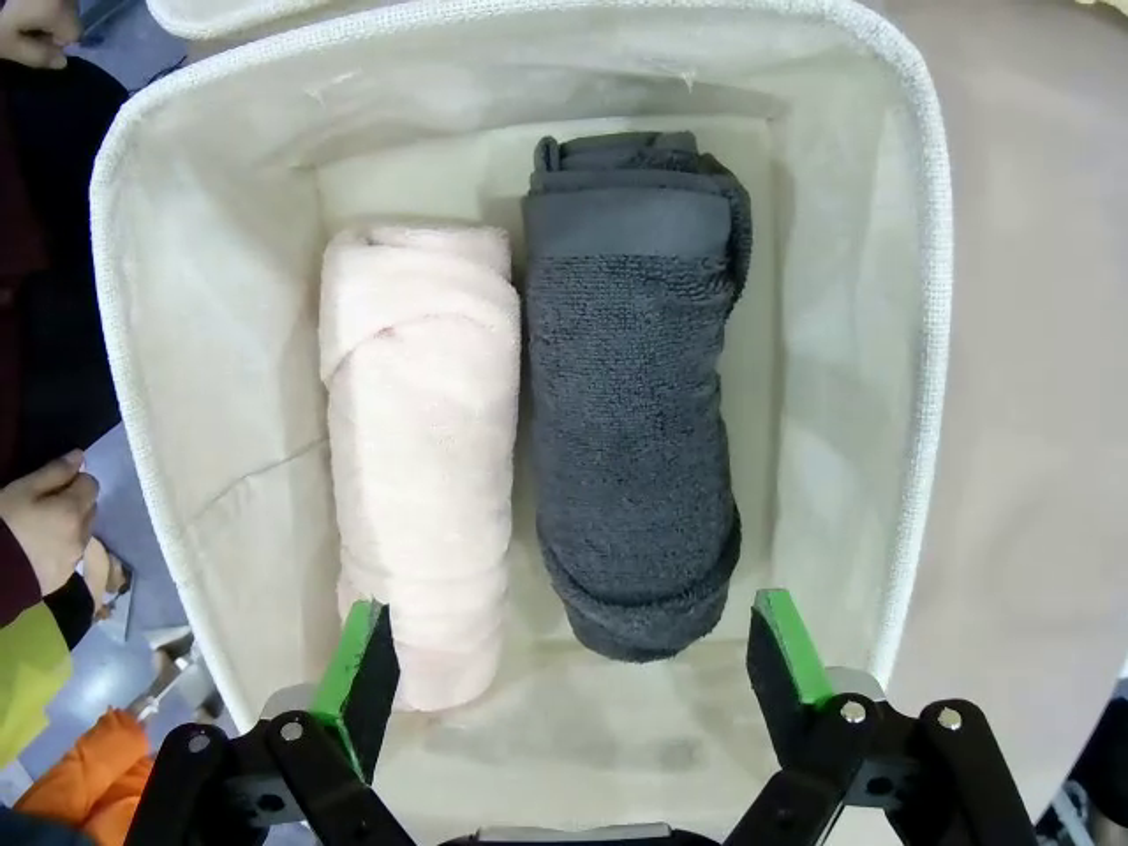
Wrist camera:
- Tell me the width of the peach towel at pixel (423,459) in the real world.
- Close to 0.073 metres.
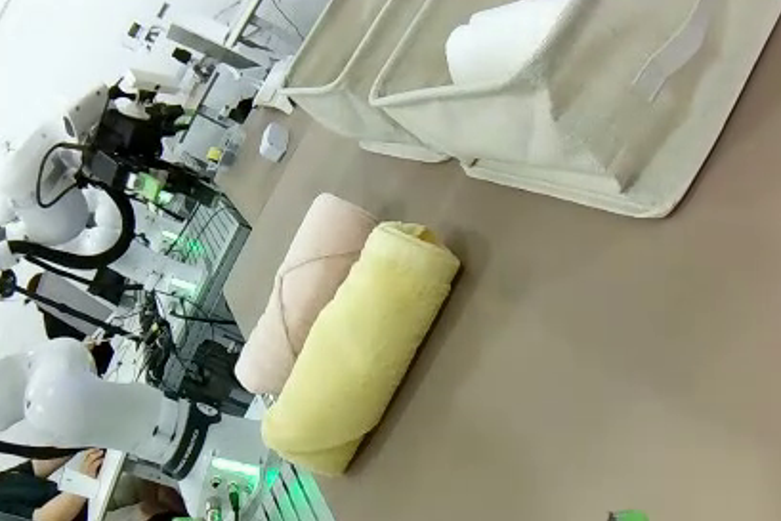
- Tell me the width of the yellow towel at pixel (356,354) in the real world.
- Close to 0.087 metres.
